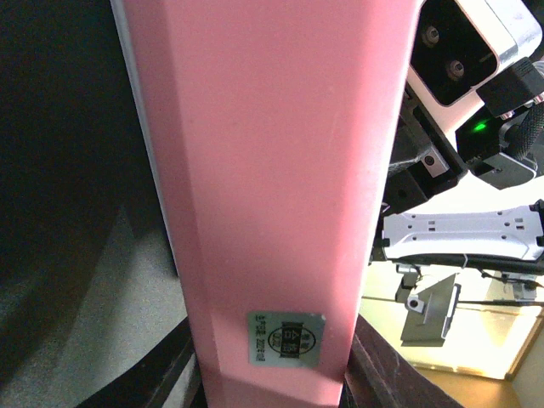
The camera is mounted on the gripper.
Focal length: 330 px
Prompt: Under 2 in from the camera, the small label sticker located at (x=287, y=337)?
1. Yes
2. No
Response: 2.

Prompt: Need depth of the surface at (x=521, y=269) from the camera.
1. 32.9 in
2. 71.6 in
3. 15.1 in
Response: 1.

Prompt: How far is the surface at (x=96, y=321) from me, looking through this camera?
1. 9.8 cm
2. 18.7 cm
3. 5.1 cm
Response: 1.

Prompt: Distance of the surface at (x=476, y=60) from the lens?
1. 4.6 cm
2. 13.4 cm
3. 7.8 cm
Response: 2.

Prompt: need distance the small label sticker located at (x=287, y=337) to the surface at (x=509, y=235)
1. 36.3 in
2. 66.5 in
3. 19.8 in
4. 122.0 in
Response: 3.

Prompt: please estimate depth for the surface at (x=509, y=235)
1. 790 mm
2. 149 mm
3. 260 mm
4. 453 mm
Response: 4.

